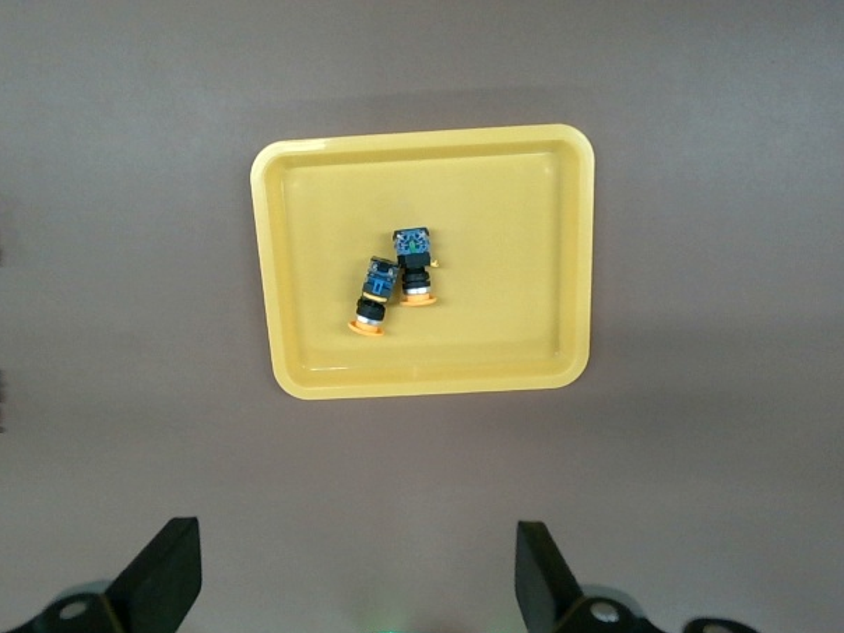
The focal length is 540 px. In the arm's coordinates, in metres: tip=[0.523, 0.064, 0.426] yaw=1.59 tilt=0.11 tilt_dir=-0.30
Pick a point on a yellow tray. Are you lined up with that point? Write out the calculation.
Yellow tray: at (298, 281)
Going straight down, the gripper lands at: (400, 304)
Offset right in the image ≈ -0.110 m
Offset up in the image ≈ 0.026 m
Image right, in the arm's axes = (cos(yaw), sin(yaw)) = (cos(1.59), sin(1.59)) = (-0.019, 1.000)
Image up, in the arm's axes = (-sin(yaw), cos(yaw)) = (-1.000, -0.019)
Move = offset right · image right + offset up · image up = -0.110 · (-0.019, 1.000) + 0.026 · (-1.000, -0.019) = (-0.024, -0.110) m
Target = tip + move = (0.523, 0.064) + (-0.024, -0.110) = (0.499, -0.046) m
Distance to move = √((-0.024)² + (-0.110)²) = 0.113 m
Lined up (within 0.02 m)? 0.113 ≥ 0.02, so no
